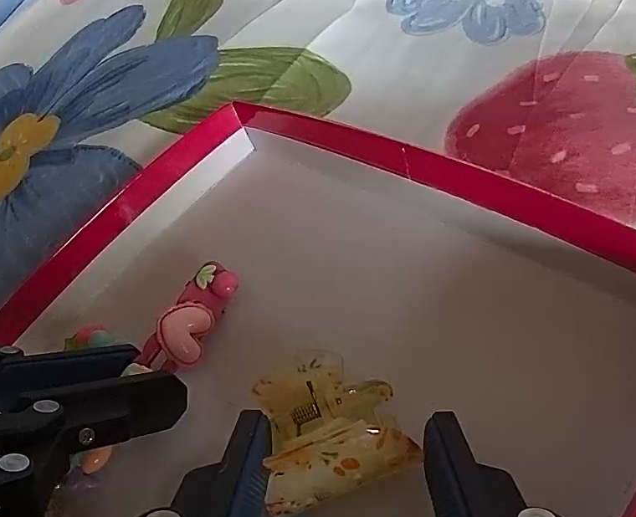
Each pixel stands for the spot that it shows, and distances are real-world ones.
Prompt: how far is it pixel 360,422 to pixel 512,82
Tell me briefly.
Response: 17.6 cm

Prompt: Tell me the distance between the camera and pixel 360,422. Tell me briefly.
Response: Depth: 11.4 cm.

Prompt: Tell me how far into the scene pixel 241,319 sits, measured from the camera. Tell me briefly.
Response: That's 17.6 cm.

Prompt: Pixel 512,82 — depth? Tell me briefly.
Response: Close to 21.7 cm.

